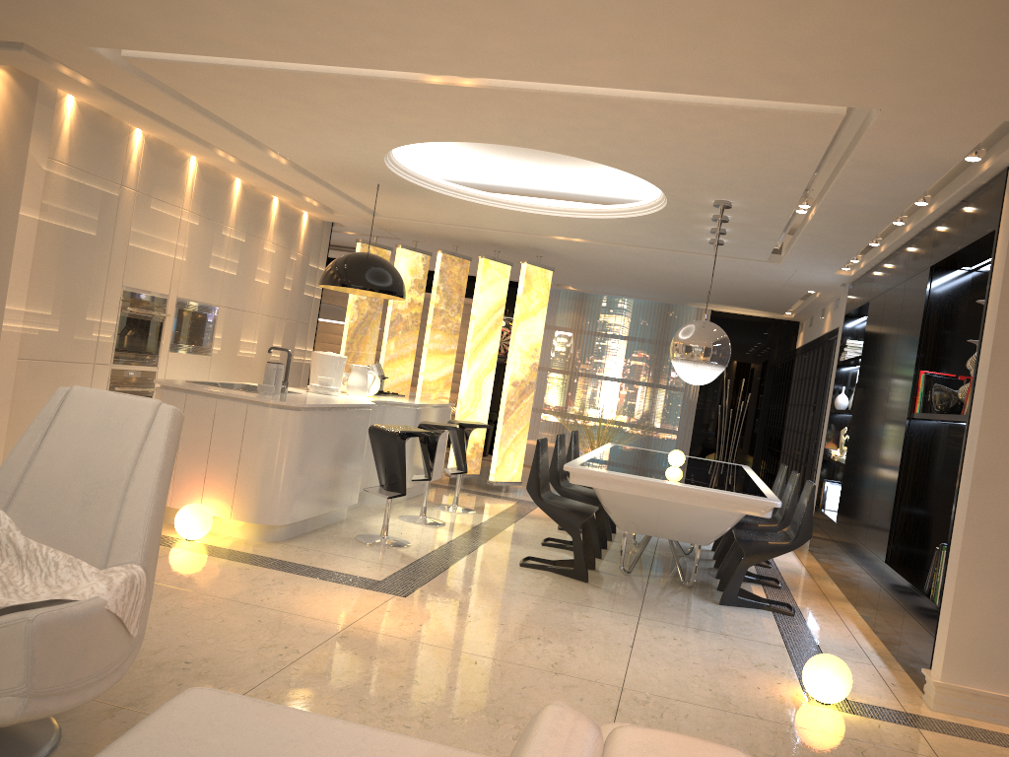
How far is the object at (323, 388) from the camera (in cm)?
678.0
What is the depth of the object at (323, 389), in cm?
678.0
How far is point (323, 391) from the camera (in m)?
6.764
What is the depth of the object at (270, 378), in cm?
572.7
